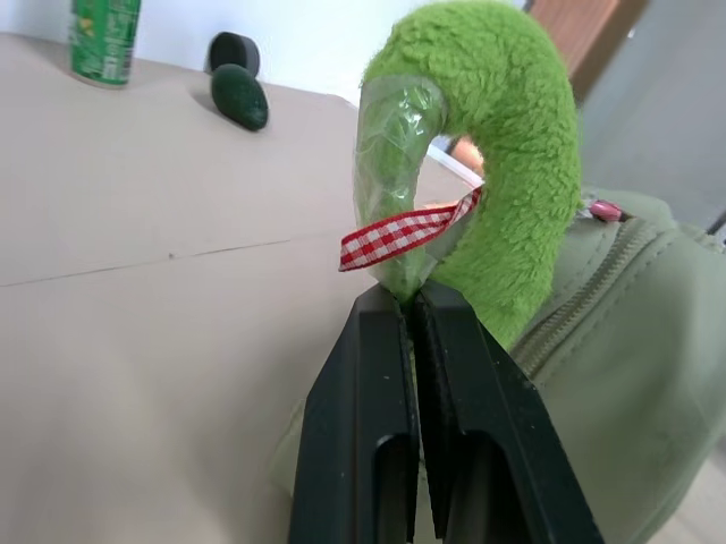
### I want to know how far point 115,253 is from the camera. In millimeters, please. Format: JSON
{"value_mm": 257}

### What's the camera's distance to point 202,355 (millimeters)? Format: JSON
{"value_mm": 222}

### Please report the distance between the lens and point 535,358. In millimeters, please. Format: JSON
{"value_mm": 130}

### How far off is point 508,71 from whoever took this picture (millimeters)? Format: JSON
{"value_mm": 90}

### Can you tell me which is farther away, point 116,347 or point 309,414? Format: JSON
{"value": "point 116,347"}

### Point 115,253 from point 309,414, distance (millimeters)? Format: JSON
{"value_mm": 240}

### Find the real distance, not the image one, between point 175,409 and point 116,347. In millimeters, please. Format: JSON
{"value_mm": 43}

